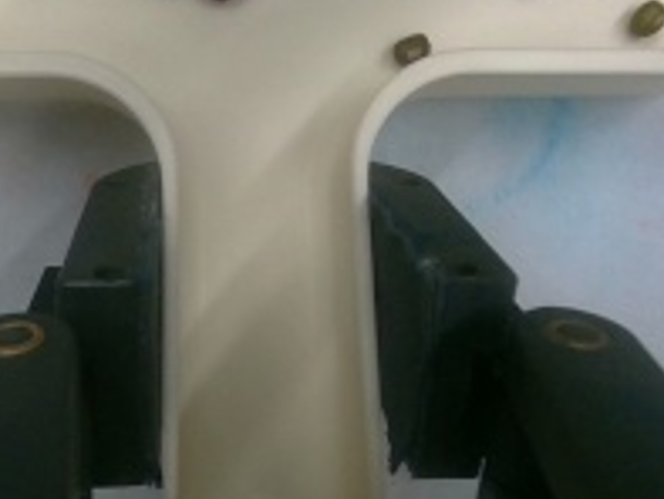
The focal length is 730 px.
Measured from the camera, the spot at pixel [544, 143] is 11.9 cm away.
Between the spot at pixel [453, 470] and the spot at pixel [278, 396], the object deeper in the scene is the spot at pixel [278, 396].
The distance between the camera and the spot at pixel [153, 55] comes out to 10.0 cm.
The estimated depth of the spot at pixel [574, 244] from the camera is 11.8 cm.
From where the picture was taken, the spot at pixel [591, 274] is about 11.8 cm away.
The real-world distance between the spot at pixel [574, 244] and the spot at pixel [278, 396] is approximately 5.2 cm.
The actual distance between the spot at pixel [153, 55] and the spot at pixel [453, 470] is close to 6.6 cm.
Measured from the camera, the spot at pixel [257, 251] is 10.0 cm away.
